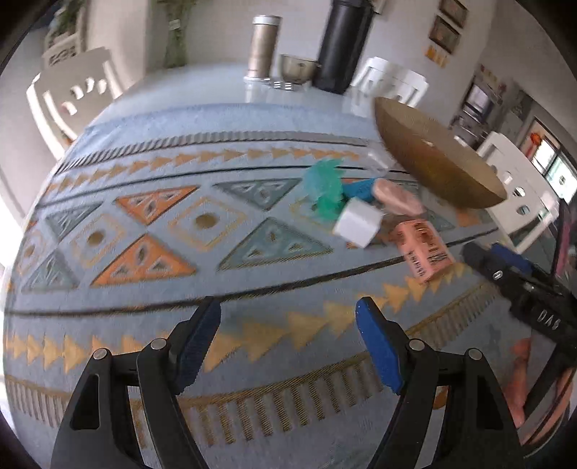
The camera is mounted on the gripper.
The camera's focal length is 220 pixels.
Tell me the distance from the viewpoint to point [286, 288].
14.2 cm or so.

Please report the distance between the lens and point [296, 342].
Close to 12.1 cm.

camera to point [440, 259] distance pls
It's 15.9 cm away.

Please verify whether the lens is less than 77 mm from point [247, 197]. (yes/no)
no

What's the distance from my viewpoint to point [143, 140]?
Maybe 21.9 cm.

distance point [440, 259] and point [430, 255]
About 1.3 cm, straight-line.

